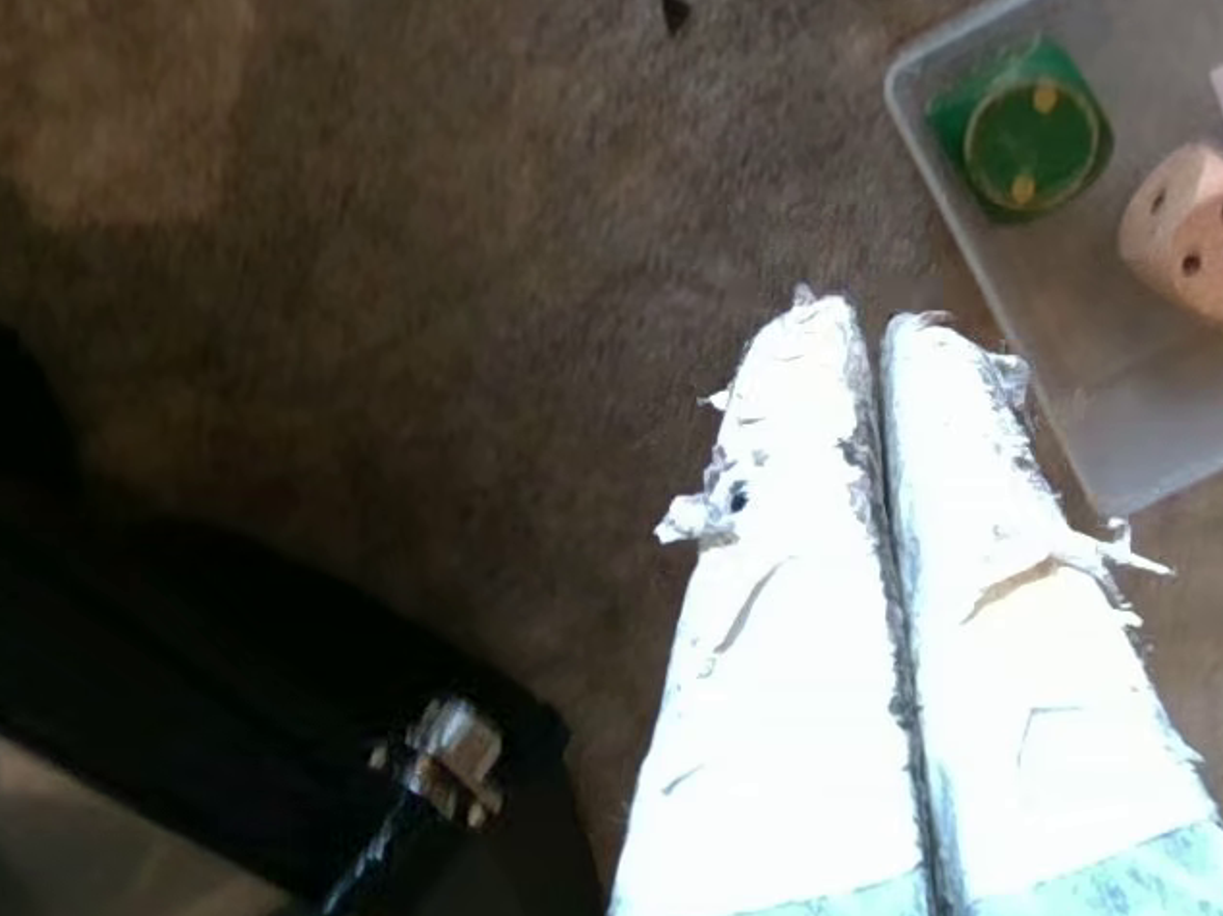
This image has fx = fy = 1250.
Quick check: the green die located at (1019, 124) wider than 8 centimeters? no
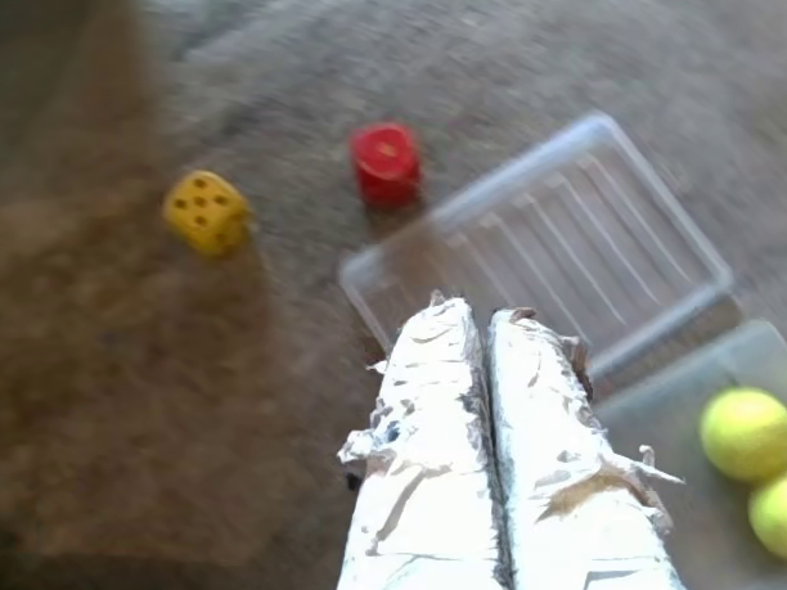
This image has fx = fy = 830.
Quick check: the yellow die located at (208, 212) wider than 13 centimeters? no
